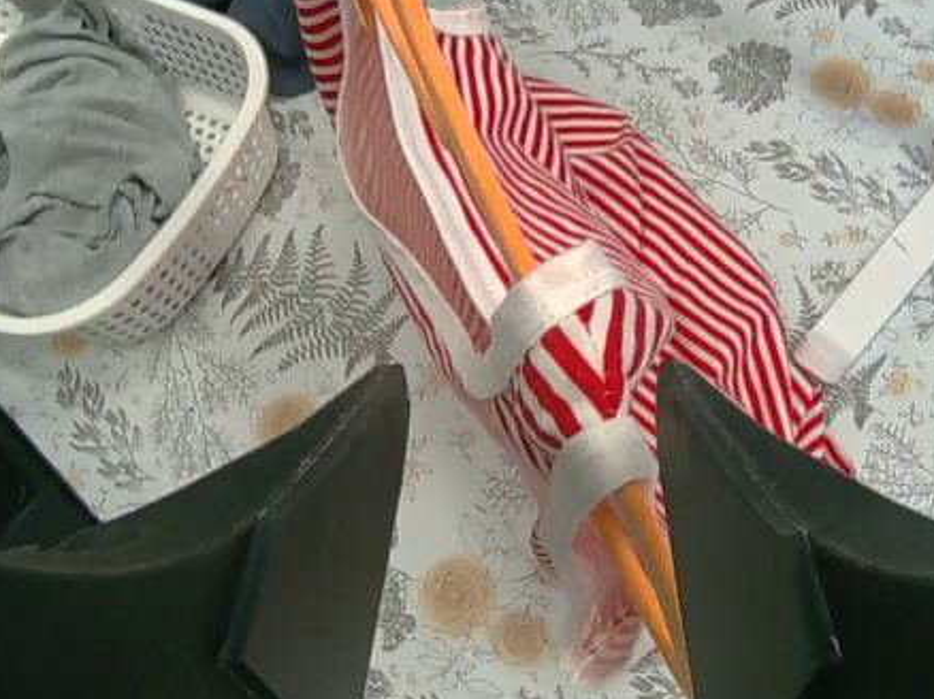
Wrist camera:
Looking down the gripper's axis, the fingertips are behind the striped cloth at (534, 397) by 0.013 meters.
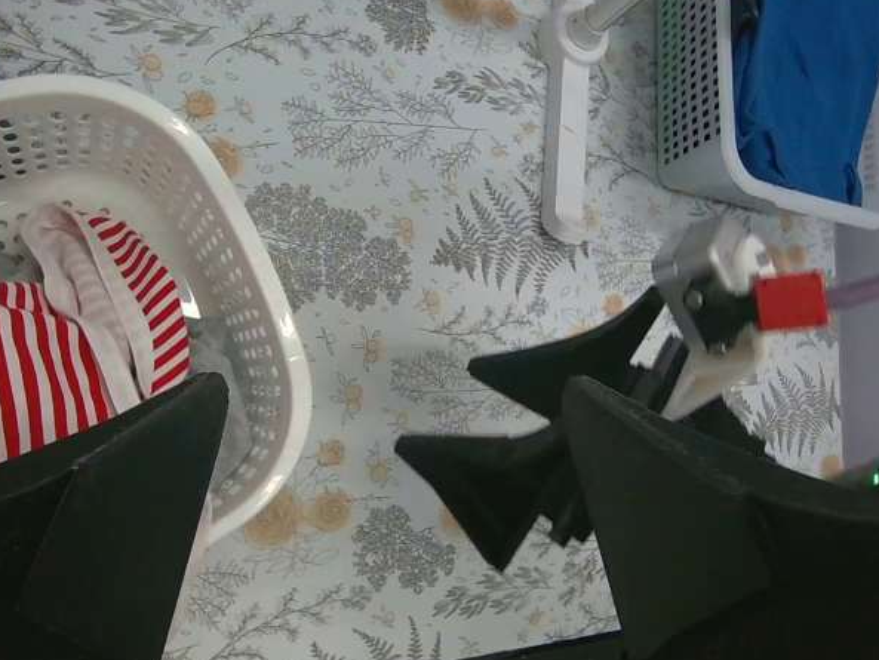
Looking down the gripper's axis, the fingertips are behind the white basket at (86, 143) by 0.188 meters.
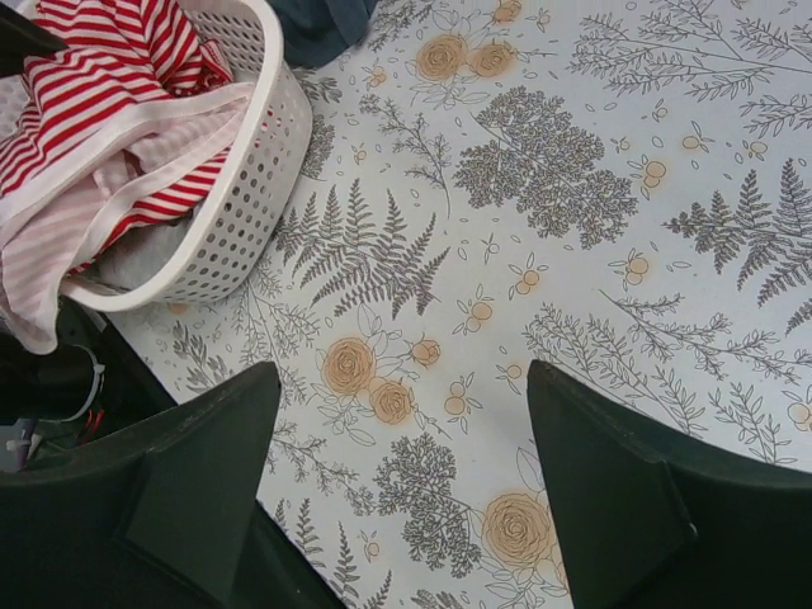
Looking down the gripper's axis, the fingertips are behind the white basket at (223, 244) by 0.169 meters.
